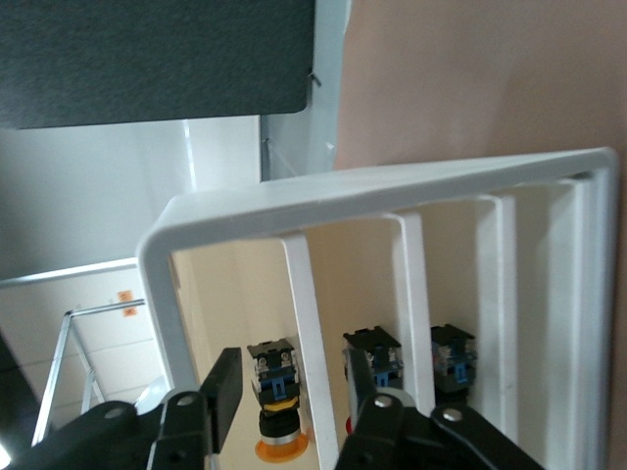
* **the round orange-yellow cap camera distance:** 28.3 centimeters.
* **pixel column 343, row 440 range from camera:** 26.5 centimeters.
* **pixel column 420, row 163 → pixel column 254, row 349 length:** 29.7 centimeters.
